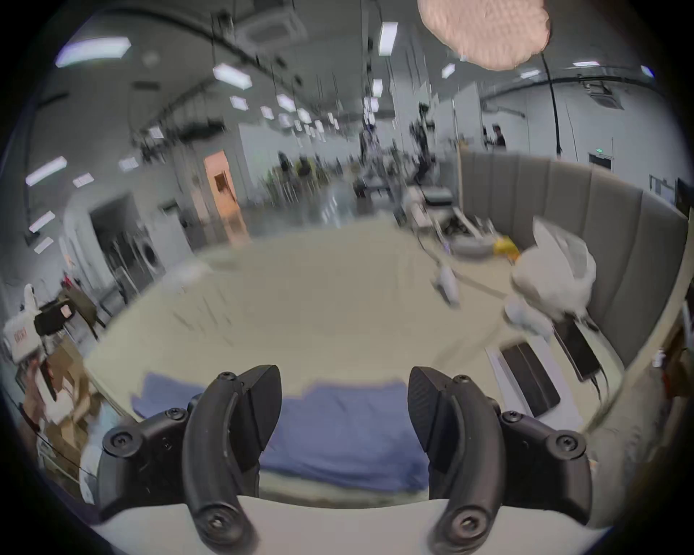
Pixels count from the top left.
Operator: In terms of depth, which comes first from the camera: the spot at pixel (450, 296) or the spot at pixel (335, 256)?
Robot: The spot at pixel (450, 296) is nearer.
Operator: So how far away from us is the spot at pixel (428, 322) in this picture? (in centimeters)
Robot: 42.9 cm from the camera.
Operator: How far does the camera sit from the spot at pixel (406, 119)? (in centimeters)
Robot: I'd estimate 453.2 cm.
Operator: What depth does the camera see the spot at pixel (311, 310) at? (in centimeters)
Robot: It's 52.6 cm away.
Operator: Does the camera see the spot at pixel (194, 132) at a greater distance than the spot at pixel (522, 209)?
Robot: Yep.
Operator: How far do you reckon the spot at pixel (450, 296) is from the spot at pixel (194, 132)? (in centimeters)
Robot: Somewhere around 806.6 cm.
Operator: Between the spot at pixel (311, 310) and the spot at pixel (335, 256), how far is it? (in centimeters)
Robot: Roughly 30.6 cm in a straight line.
